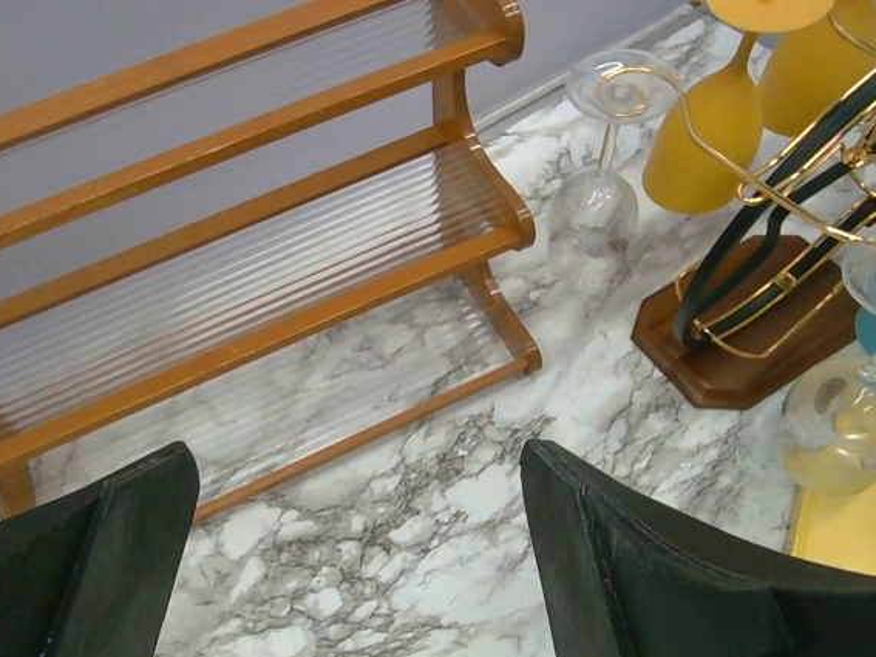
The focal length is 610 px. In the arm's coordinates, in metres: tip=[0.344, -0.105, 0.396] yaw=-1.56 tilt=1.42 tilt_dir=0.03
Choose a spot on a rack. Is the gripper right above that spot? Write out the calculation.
Rack: pixel (30, 371)
Going straight down, the gripper lands at: (424, 650)
Gap right in the picture ≈ -0.286 m
Gap up in the picture ≈ 0.180 m
Picture right, in the arm's axes = (cos(yaw), sin(yaw)) = (cos(-1.56), sin(-1.56)) = (0.011, -1.000)
Picture up, in the arm's axes = (-sin(yaw), cos(yaw)) = (1.000, 0.011)
Move = gap right × picture right + gap up × picture up = -0.286 × (0.011, -1.000) + 0.180 × (1.000, 0.011) = (0.177, 0.288) m
New position = tip + move = (0.344, -0.105) + (0.177, 0.288) = (0.521, 0.183) m
Length of the move = √(0.177² + 0.288²) = 0.338 m
Lined up (within 0.02 m)? 0.338 ≥ 0.02, so no
